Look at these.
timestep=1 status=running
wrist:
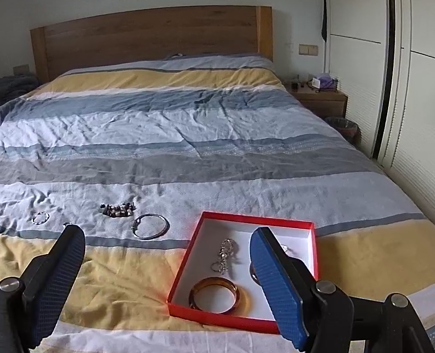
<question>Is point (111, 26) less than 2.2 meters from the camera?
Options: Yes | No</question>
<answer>Yes</answer>
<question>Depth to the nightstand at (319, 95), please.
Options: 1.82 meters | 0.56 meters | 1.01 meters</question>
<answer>1.82 meters</answer>
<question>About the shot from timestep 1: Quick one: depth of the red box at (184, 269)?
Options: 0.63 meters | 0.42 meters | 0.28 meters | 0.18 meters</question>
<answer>0.42 meters</answer>
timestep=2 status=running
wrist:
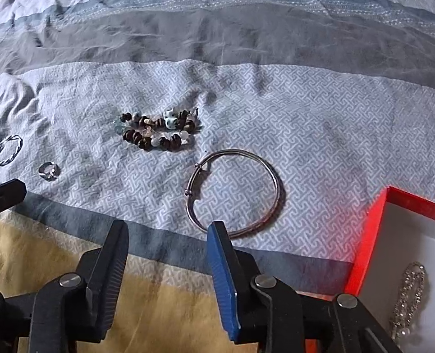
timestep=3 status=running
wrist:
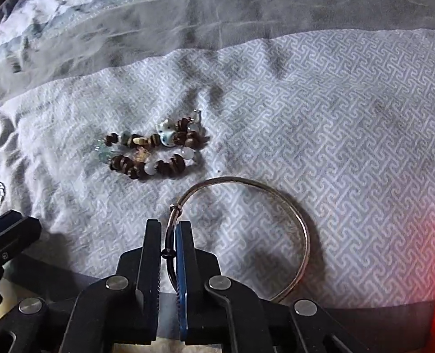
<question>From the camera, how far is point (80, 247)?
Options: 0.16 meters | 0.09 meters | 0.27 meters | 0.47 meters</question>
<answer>0.16 meters</answer>
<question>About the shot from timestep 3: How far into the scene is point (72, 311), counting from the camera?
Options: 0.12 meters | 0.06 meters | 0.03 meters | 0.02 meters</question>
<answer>0.06 meters</answer>
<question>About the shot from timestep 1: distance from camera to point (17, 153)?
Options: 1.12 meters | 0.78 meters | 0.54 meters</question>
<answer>0.78 meters</answer>
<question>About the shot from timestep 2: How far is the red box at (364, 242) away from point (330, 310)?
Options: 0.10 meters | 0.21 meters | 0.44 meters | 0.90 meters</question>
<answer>0.10 meters</answer>
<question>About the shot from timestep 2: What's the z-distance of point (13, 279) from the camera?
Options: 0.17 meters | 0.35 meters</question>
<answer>0.17 meters</answer>
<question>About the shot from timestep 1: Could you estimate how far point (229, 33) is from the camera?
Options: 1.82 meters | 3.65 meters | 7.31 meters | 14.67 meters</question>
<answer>1.82 meters</answer>
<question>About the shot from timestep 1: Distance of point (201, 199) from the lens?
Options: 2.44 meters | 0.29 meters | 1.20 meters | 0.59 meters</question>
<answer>0.59 meters</answer>
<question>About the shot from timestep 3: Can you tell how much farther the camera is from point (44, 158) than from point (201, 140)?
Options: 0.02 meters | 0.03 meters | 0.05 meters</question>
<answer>0.03 meters</answer>
